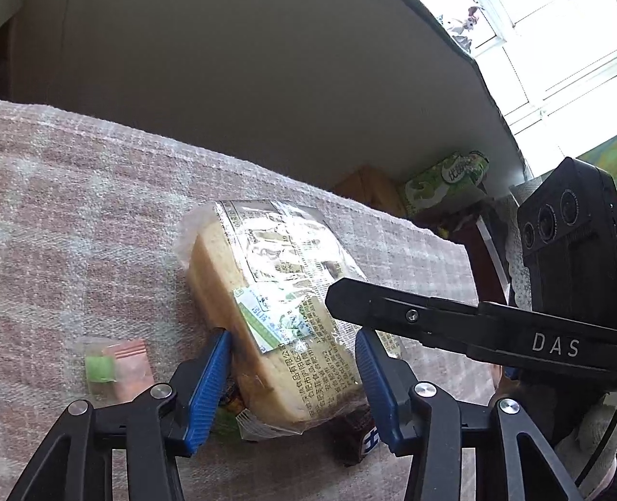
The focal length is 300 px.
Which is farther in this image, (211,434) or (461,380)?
(461,380)

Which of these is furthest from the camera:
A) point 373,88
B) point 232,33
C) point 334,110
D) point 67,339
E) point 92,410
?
point 334,110

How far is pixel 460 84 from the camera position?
0.55m

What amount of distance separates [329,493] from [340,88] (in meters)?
0.65

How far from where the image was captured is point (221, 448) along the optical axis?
0.12 metres

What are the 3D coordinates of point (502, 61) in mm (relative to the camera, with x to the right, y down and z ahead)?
(1132, -1093, 1165)

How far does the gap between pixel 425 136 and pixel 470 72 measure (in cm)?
23.4

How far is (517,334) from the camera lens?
74 millimetres

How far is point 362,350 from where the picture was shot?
0.10 meters

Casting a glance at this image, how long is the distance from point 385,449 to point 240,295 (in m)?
0.18

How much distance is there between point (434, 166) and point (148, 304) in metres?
0.89

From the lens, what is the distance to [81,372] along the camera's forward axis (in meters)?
0.10

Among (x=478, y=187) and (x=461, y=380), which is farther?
(x=478, y=187)

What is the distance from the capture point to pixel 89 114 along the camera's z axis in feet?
1.49

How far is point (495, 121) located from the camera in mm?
655

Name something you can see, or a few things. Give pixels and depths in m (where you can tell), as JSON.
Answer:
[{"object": "bread pack", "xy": [274, 311], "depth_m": 0.118}, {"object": "candy packet", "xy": [116, 368], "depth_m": 0.102}, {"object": "checked worktop", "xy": [36, 226]}]

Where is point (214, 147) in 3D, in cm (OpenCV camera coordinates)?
(-22.3, -24.9, 65.4)

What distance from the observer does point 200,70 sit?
0.45 meters
